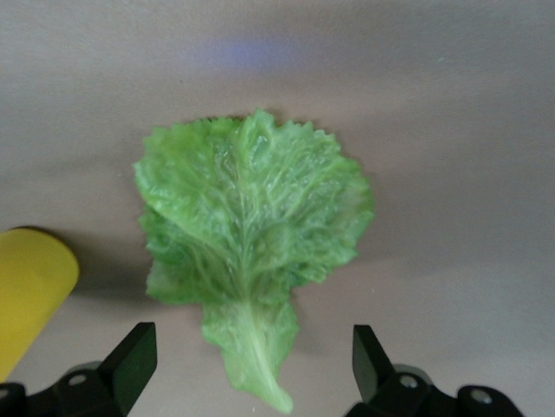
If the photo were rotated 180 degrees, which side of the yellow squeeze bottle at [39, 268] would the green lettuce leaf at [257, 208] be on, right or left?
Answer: left
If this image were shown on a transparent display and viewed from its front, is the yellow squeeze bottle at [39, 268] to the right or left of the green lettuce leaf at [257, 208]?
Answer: left
